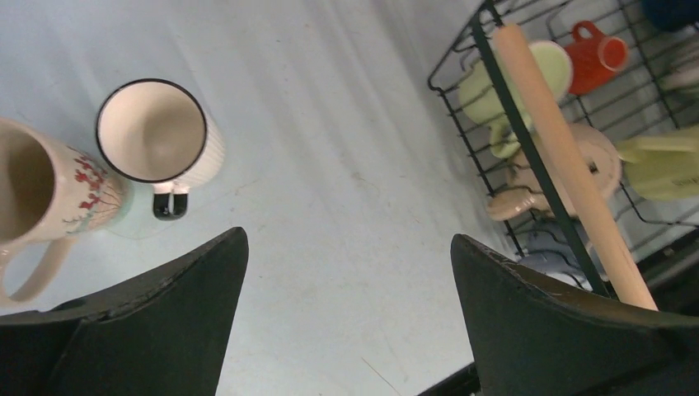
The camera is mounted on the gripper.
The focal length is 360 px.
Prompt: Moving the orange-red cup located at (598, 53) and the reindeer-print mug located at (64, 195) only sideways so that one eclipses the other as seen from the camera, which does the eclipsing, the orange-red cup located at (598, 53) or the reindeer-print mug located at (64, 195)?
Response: the reindeer-print mug

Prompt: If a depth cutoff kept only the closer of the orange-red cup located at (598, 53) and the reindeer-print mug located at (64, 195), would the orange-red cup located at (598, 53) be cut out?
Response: yes

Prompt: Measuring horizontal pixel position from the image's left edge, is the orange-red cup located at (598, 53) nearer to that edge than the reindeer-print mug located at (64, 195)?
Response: no

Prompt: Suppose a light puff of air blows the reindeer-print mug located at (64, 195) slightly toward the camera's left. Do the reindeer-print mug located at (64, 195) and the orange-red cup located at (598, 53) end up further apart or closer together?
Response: further apart

